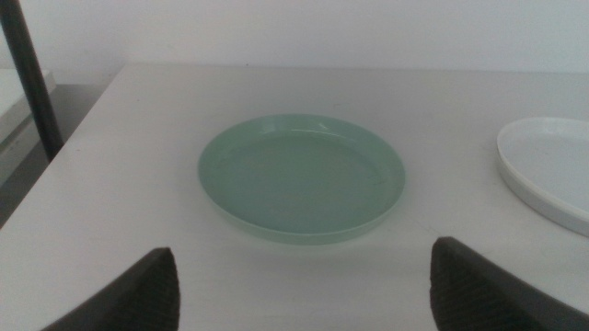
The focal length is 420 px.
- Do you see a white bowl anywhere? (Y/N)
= Y.
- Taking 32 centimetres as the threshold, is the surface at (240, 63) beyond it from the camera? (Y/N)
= Y.
